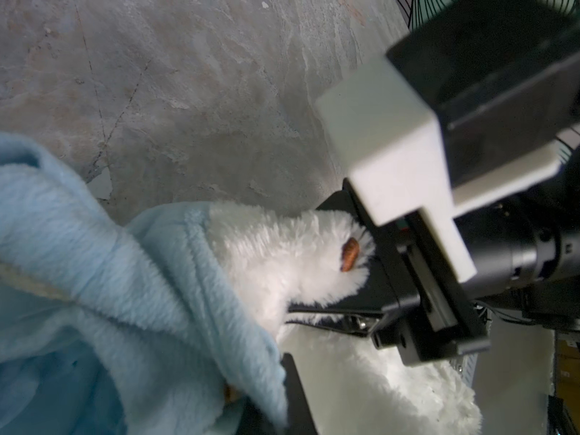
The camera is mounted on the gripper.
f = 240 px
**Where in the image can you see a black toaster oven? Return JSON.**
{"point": null}

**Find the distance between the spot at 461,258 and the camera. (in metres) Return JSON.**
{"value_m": 0.096}

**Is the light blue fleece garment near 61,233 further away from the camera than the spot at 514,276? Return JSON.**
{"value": false}

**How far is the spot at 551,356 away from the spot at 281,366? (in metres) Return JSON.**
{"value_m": 0.974}

